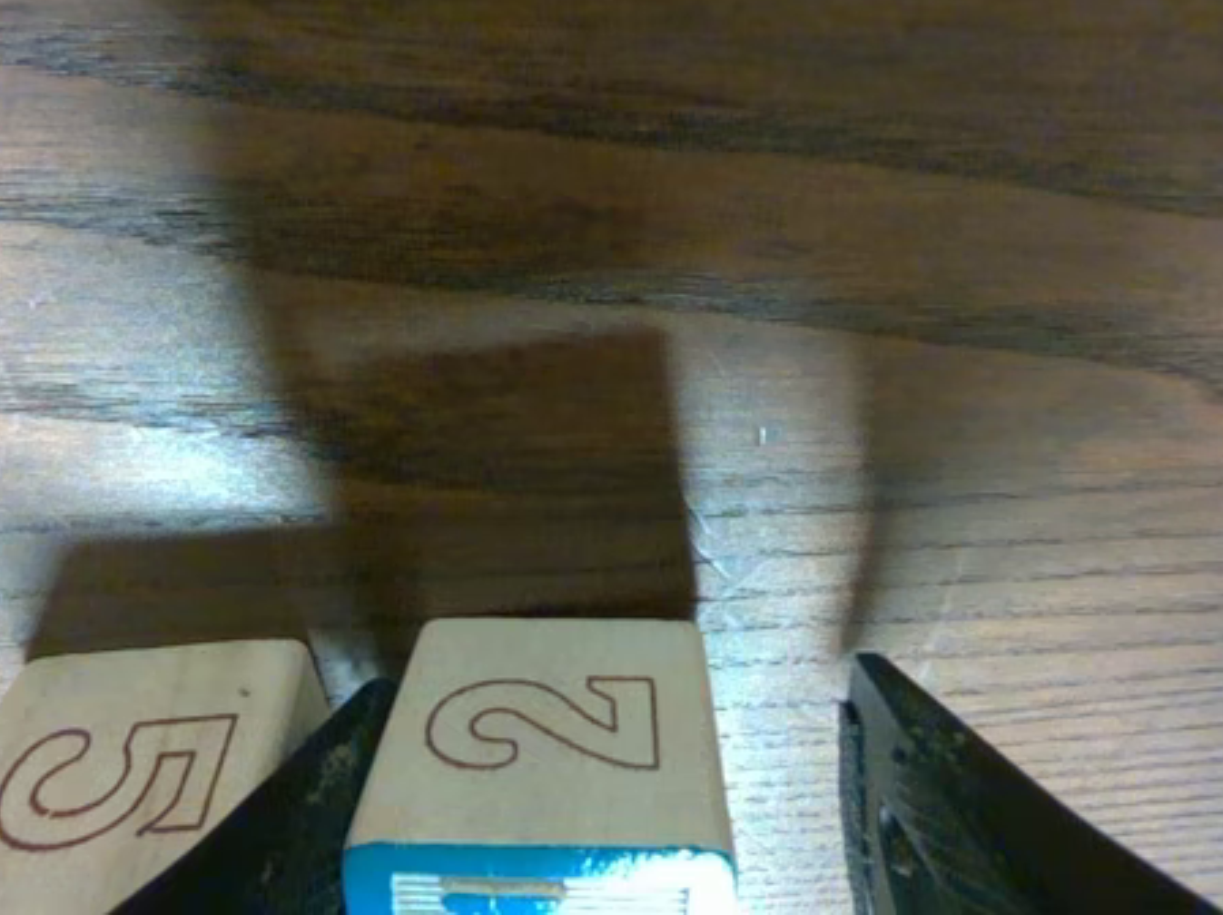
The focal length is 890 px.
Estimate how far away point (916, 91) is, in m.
0.070
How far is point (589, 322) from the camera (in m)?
0.078
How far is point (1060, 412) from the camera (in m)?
0.087
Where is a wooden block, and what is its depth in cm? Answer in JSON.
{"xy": [543, 804], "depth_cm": 7.1}
